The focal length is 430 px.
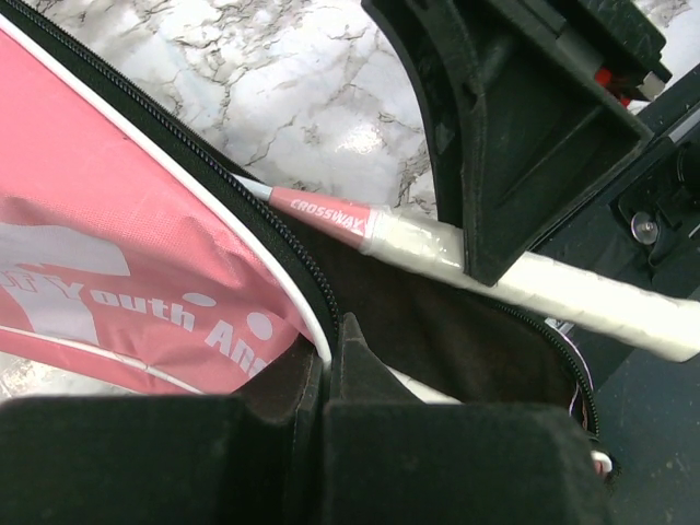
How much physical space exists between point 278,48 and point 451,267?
0.23 meters

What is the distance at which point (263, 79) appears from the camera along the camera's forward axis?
309 millimetres

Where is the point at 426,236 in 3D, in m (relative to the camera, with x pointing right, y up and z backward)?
(0.031, 0.013, -0.182)

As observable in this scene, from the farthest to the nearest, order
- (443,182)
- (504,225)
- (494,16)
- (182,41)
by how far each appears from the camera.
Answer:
(182,41) > (443,182) > (504,225) > (494,16)

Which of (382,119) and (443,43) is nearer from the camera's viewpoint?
(443,43)

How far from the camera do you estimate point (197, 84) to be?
296 mm

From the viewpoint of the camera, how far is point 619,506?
1.131ft

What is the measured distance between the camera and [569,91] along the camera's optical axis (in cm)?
14.2

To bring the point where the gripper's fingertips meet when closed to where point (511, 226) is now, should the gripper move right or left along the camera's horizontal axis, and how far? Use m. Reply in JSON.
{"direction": "right", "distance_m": 0.067}

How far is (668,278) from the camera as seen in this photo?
0.39 metres

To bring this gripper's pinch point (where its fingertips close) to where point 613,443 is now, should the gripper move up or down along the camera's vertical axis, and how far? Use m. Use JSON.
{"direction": "down", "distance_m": 0.126}

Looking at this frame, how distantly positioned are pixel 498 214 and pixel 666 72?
0.07m

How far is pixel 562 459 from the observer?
0.101 feet

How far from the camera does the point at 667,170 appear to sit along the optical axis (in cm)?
39.6

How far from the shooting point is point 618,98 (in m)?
0.15

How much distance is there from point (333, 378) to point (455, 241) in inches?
4.38

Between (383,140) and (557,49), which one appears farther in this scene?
(383,140)

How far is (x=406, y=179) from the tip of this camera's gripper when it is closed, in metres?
0.21

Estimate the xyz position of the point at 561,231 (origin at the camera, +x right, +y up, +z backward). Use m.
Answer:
(0.180, 0.031, -0.367)

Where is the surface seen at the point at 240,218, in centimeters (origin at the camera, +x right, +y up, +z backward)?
(-2.8, 1.2, -10.5)

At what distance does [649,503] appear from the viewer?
352 millimetres

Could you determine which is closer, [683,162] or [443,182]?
[443,182]

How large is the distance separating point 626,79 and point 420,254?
3.74 inches

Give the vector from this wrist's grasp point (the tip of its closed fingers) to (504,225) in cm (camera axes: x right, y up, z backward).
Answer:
(6.5, 3.5, -1.5)

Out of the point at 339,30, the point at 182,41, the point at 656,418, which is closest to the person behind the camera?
the point at 182,41

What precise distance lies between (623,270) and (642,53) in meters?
0.29

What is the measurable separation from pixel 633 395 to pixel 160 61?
17.86 inches
